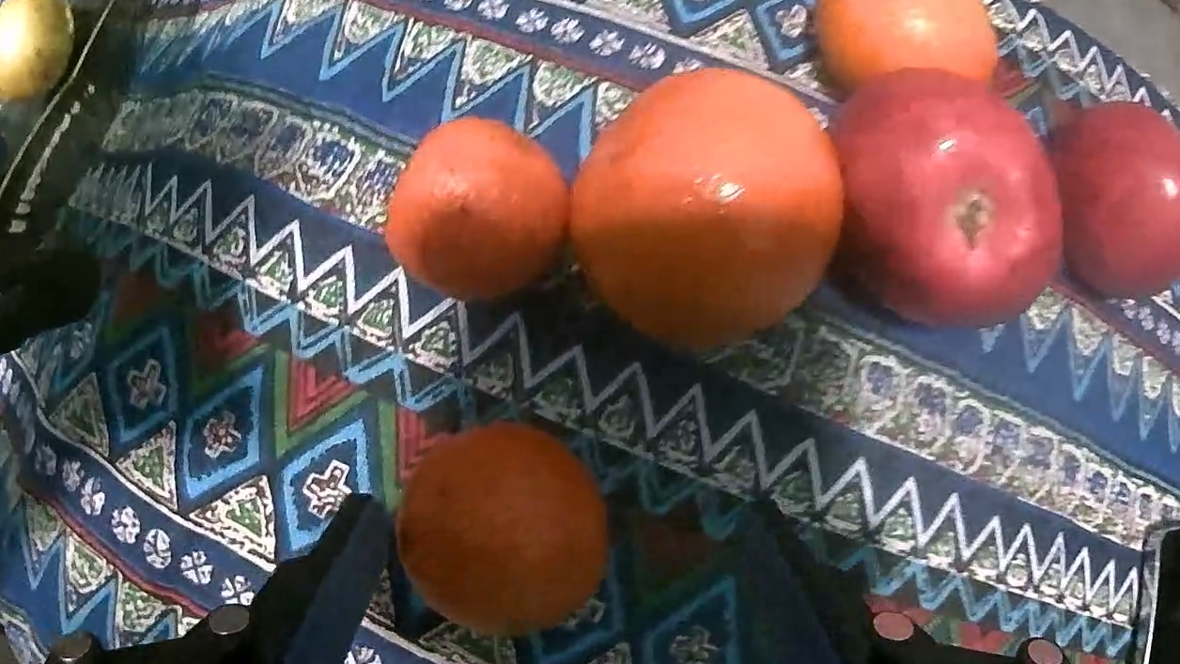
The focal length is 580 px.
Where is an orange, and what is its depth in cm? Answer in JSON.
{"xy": [504, 513], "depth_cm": 11.2}
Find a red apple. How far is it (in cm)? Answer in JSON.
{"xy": [953, 203], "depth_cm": 10.3}
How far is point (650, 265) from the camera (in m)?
0.115
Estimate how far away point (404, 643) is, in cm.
13.8
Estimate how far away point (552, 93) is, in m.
0.172
